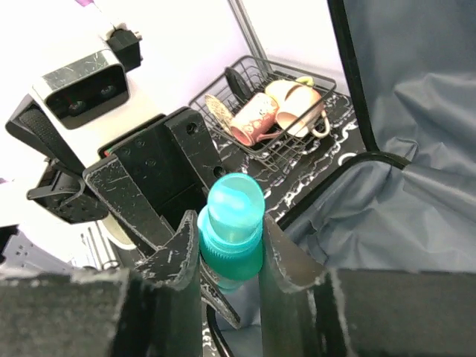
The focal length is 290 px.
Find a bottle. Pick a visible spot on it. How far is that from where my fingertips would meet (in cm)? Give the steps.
Where the fingertips would meet: at (237, 219), depth ≈ 14.9 cm
Bottle: at (230, 219), depth ≈ 10.0 cm
Forward = object depth - fingertip depth = 10.0 - 14.9 = -4.9 cm
Right of the fingertips ≈ -0.2 cm
Down from the fingertips ≈ -0.6 cm
Total distance = √(forward² + right² + down²) = √((-4.9)² + (-0.2)² + (-0.6)²) = 4.9 cm
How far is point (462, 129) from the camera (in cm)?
44.0
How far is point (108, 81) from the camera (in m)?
0.158
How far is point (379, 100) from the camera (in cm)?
51.8
